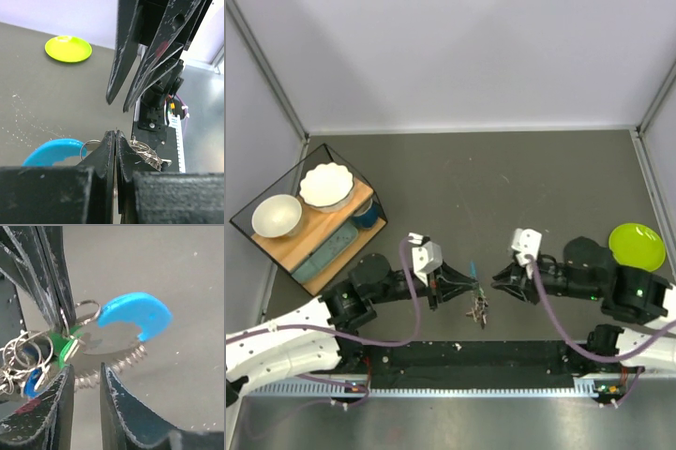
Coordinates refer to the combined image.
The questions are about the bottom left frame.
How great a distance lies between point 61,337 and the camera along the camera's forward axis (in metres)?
0.17

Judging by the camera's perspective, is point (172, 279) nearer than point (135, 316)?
No

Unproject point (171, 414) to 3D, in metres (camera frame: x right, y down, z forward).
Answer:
(0.077, 0.099, 0.386)

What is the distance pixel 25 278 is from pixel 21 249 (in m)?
0.03

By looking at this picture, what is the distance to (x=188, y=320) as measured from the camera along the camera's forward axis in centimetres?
43.2

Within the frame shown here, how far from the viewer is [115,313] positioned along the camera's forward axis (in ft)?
0.59

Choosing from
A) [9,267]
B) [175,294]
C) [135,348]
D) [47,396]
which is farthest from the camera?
[175,294]

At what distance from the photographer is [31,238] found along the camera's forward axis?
13.9 centimetres

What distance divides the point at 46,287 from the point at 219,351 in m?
0.33

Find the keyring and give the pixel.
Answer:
(86, 308)

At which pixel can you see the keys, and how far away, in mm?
(29, 367), 178 mm

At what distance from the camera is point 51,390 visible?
0.347 feet

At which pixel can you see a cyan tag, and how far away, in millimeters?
[136, 314], 192 millimeters

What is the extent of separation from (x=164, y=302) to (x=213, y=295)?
75 millimetres

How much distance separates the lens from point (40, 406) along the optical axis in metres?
0.09

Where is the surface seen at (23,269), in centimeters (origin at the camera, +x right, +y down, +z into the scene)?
(-5.1, -3.9, 16.4)

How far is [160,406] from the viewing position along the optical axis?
1.278 ft

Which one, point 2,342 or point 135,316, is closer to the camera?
point 135,316

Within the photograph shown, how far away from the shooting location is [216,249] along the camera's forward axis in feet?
1.56

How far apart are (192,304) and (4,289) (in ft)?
0.93
